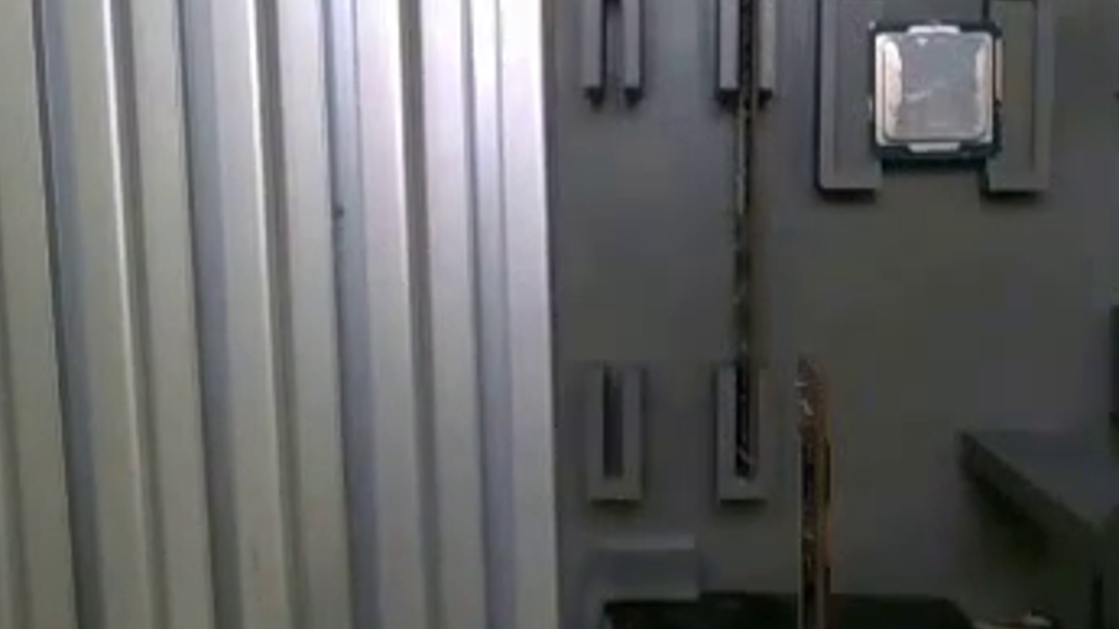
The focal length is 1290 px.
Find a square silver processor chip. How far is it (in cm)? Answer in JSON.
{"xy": [932, 69], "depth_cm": 34.4}
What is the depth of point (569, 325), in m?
0.356
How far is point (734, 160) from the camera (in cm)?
35.3
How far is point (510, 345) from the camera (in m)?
0.366
